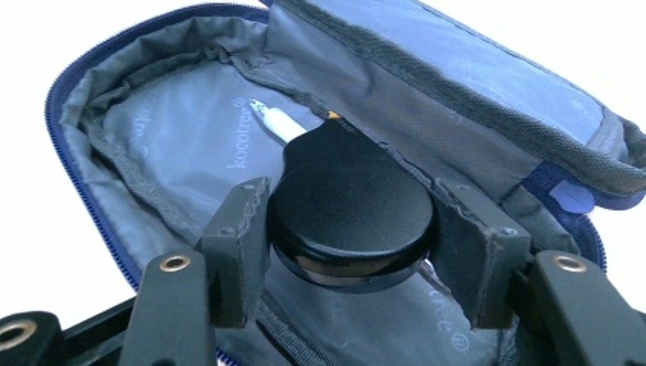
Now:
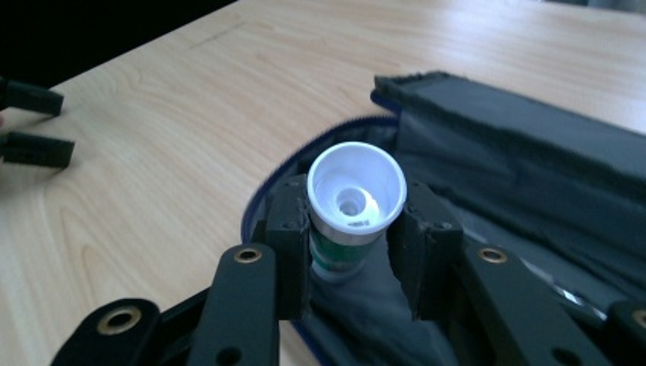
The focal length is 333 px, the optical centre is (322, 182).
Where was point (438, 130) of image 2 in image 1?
[304, 27]
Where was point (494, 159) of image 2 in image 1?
[351, 63]
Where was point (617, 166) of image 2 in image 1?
[449, 75]
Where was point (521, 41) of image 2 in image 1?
out of view
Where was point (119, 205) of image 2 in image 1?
out of view
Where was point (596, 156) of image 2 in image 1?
[436, 63]
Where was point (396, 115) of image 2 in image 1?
[267, 7]
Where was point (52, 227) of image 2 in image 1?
out of view
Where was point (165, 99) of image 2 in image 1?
out of view
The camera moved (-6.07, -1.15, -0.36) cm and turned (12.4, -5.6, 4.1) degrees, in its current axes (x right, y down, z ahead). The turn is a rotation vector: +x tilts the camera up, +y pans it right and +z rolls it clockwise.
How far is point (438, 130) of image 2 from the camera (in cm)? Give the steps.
Match in image 1: (304, 27)
Lens distortion: small
Without the rotation = (304, 27) rotated by (-12.4, 5.6, -4.1) degrees = (329, 108)
Disparity in x = 329 - 438 = -109 px
Pixels from centre = 329 - 322 = 7 px
Depth = (focal length × move right - pixels from centre × move ahead) / disparity = (333 × (-6.07) - 7 × (-0.36)) / (-109) = (-2021.31 - (-2.52)) / (-109) = -2018.79 / (-109) = 18.5 cm
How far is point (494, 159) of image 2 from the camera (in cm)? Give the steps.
Match in image 1: (351, 63)
Lens distortion: small
Without the rotation = (351, 63) rotated by (-12.4, 5.6, -4.1) degrees = (376, 136)
Disparity in x = 376 - 494 = -118 px
Pixels from centre = 376 - 322 = 54 px
Depth = (focal length × move right - pixels from centre × move ahead) / disparity = (333 × (-6.07) - 54 × (-0.36)) / (-118) = (-2021.31 - (-19.44)) / (-118) = -2001.87 / (-118) = 17.0 cm
